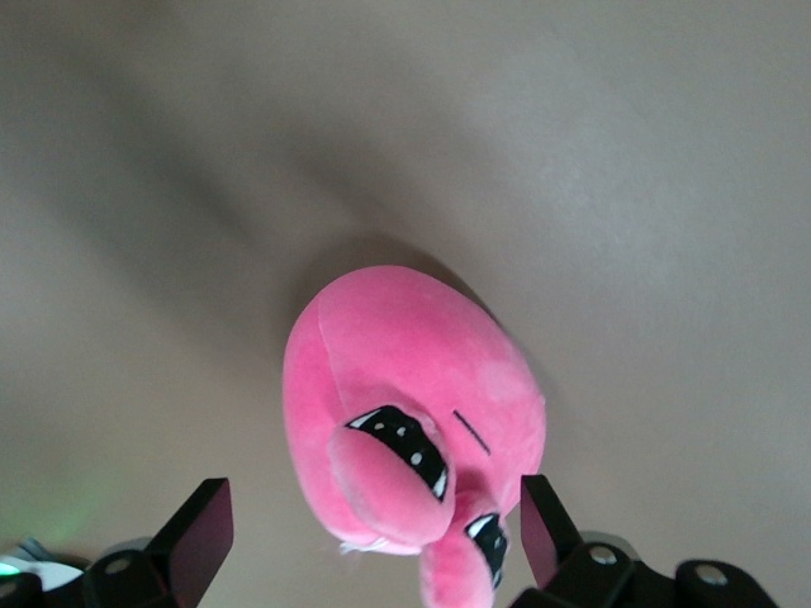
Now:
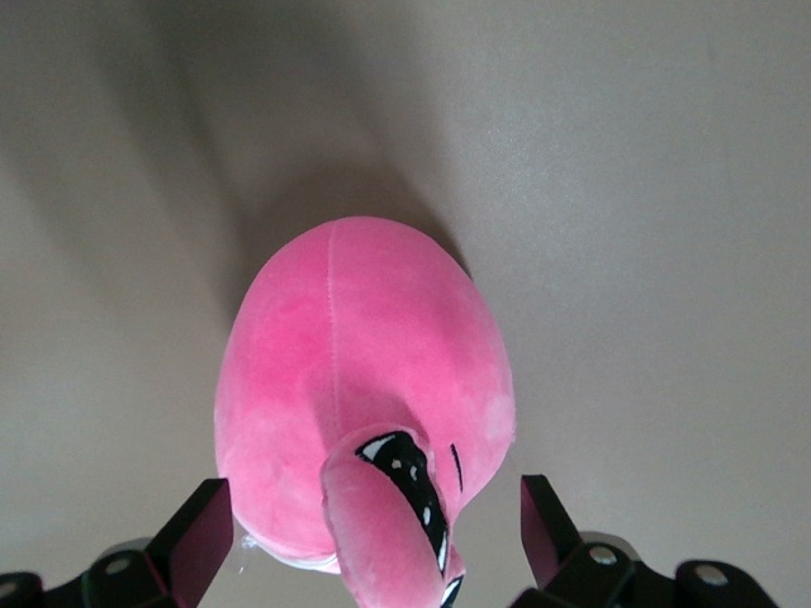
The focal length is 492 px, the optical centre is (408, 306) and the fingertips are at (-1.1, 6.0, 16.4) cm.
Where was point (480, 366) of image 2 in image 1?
[456, 342]
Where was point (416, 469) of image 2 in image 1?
[405, 429]
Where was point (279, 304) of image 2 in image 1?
[296, 354]
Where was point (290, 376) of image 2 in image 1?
[312, 400]
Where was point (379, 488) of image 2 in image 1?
[359, 441]
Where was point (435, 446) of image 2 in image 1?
[436, 415]
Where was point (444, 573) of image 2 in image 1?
[442, 499]
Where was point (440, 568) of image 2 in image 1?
[436, 494]
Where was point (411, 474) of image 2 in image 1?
[398, 432]
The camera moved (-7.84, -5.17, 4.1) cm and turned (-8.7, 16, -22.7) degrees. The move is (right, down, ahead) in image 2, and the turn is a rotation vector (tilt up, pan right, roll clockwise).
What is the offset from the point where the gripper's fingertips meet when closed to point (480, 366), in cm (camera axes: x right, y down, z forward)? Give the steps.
Match in image 1: (456, 342)
Lens distortion: small
Corrected for the turn = (456, 342) rotated by (8.7, -16, 22.7) degrees = (318, 257)
Shift in x = 318 - 480 = -162 px
Pixels from centre = 318 - 408 = -90 px
Depth = (focal length · move right - pixels from centre · move ahead) / shift = (492 · (-7.84) - (-90) · 4.1) / (-162) = (-3857.28 - (-369)) / (-162) = -3488.28 / (-162) = 21.5 cm
Right of the camera = (x - centre x) · depth / focal length = (480 - 408) · 21.5 / 492 = 3.1 cm
Down from the camera = (y - centre y) · depth / focal length = (366 - 306) · 21.5 / 492 = 2.6 cm
Offset = (right, down, depth) - fingertips = (3.1, 2.6, 21.5) - (-1.1, 6.0, 16.4) = (4.2, -3.4, 5.1) cm
Would closing now pinch that exact spot? no
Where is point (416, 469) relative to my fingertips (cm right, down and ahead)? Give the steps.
Match in image 1: (405, 429)
Lens distortion: small
Corrected for the turn = (405, 429) rotated by (8.7, -16, 22.7) degrees = (234, 319)
Shift in x = 234 - 416 = -182 px
Pixels from centre = 234 - 408 = -174 px
Depth = (focal length · move right - pixels from centre · move ahead) / shift = (492 · (-7.84) - (-174) · 4.1) / (-182) = (-3857.28 - (-713.4)) / (-182) = -3143.88 / (-182) = 17.3 cm
Right of the camera = (x - centre x) · depth / focal length = (416 - 408) · 17.3 / 492 = 0.3 cm
Down from the camera = (y - centre y) · depth / focal length = (469 - 306) · 17.3 / 492 = 5.7 cm
Offset = (right, down, depth) - fingertips = (0.3, 5.7, 17.3) - (-1.1, 6.0, 16.4) = (1.4, -0.3, 0.9) cm
Would closing now pinch that exact spot? maybe
